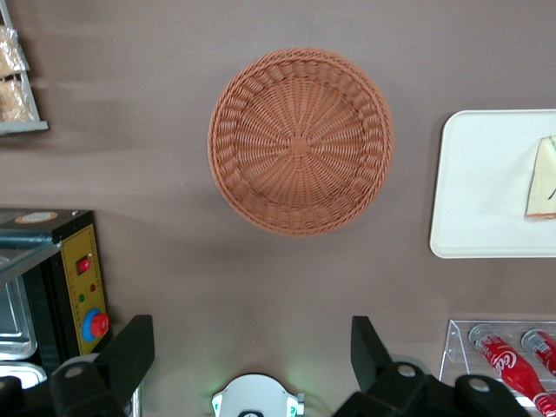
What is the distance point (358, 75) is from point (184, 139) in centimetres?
30.5

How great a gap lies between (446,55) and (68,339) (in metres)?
0.78

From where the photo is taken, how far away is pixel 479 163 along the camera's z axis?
1.915 feet

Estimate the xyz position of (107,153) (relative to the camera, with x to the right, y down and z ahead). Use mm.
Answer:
(-308, -106, 597)

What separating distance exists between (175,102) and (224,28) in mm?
143

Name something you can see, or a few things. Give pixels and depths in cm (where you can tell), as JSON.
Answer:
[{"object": "tray", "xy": [477, 182], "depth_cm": 59.4}, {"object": "basket", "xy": [300, 142], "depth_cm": 57.2}, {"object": "sandwich", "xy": [544, 177]}]

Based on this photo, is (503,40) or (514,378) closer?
(503,40)

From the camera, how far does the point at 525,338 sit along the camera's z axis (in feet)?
2.22

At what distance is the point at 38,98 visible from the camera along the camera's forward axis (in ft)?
1.88

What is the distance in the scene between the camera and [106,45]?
0.55 m

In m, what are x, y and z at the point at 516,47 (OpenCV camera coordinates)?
(0.374, -0.263, 0.531)

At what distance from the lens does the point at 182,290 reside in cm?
67.2

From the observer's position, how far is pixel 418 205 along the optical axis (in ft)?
2.00

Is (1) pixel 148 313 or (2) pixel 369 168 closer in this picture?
(2) pixel 369 168

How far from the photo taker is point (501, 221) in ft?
2.01

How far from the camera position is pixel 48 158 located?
0.60 metres

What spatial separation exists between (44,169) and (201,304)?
38.4 cm

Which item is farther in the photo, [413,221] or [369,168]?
[413,221]
